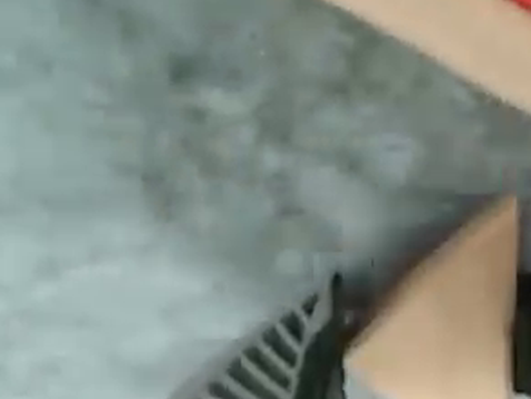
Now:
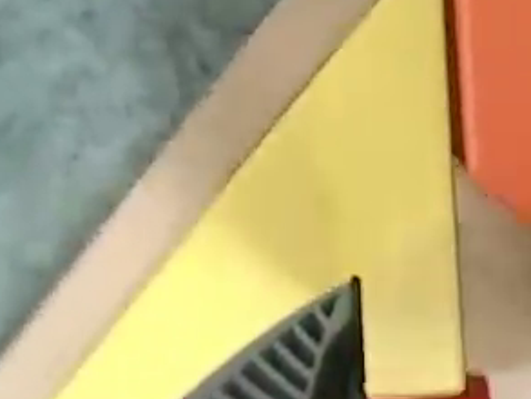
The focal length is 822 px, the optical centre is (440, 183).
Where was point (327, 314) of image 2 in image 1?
on the gripper
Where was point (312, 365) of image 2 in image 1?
on the gripper
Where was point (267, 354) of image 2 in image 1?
on the gripper
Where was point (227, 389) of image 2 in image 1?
on the gripper
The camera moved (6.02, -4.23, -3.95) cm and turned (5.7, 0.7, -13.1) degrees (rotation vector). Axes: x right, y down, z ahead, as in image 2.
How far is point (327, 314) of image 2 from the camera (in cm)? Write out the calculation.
In image 1: it moves with the camera, so can't triangulate
Depth by eye ≈ 11.5 cm
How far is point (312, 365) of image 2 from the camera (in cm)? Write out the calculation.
In image 1: it moves with the camera, so can't triangulate
Depth by eye ≈ 10.5 cm
